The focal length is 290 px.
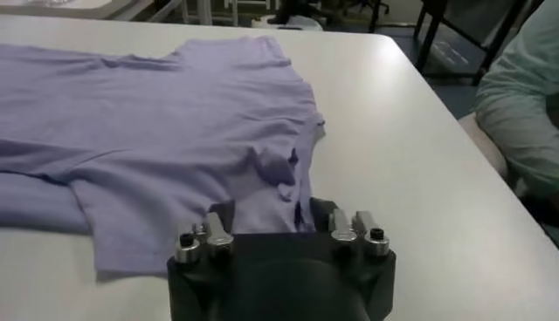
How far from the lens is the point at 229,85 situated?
376mm

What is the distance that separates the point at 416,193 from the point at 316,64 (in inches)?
10.95

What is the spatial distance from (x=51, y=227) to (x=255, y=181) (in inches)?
6.15

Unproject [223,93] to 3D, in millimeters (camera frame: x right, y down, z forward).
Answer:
(-73, -89, 359)

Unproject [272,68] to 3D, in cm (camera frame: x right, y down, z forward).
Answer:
(-1.3, -14.2, 42.2)

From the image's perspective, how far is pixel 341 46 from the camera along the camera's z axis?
500 mm

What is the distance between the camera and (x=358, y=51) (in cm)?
48.7

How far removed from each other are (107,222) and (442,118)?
34.6 cm

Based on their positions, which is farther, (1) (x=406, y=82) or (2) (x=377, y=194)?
(1) (x=406, y=82)

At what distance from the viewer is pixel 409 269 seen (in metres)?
0.187

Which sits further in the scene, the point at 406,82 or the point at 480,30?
the point at 480,30

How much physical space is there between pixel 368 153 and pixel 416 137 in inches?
2.47

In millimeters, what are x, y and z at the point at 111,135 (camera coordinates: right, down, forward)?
(-169, -29, 283)

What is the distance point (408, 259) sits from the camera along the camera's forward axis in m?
0.192

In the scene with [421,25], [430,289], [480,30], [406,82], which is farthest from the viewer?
[421,25]

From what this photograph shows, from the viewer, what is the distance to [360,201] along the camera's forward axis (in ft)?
0.762

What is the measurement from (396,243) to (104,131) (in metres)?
0.288

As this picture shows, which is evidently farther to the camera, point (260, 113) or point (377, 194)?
point (260, 113)

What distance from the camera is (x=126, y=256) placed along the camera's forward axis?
0.622ft

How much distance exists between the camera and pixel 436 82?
2.201 m

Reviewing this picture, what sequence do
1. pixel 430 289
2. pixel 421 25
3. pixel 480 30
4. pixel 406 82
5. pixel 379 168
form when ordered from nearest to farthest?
pixel 430 289
pixel 379 168
pixel 406 82
pixel 480 30
pixel 421 25

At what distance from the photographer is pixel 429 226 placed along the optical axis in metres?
0.213

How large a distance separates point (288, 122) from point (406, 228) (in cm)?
15.4
